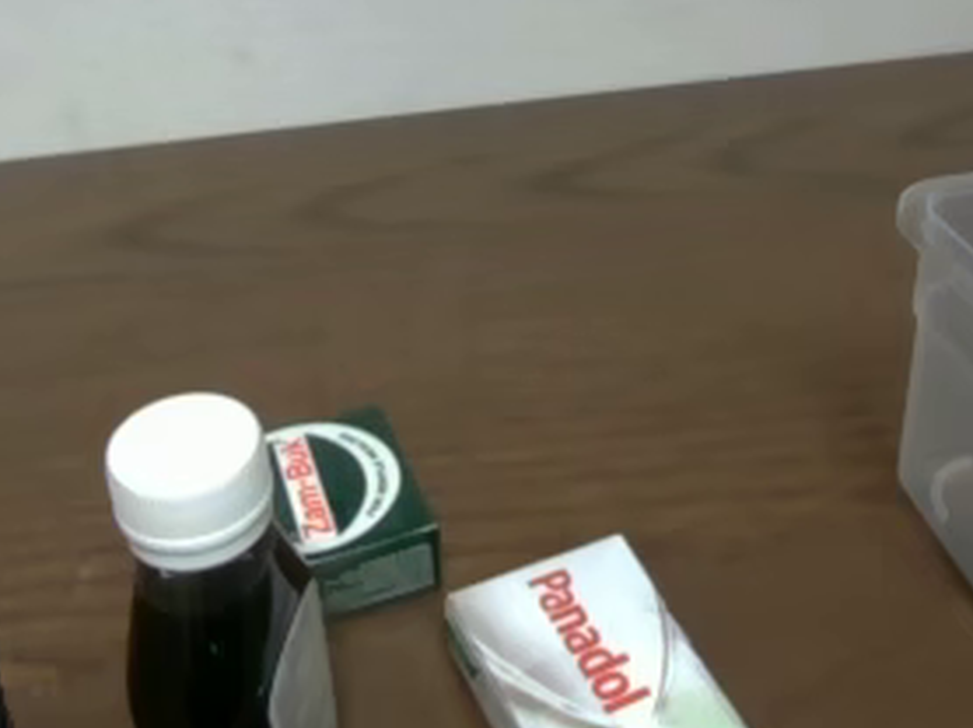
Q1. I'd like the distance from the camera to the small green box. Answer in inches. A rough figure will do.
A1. 12 inches

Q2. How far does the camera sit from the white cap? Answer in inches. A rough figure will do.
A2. 8 inches

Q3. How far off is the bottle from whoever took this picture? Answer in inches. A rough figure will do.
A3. 9 inches

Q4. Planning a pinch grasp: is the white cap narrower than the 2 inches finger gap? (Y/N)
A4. Y

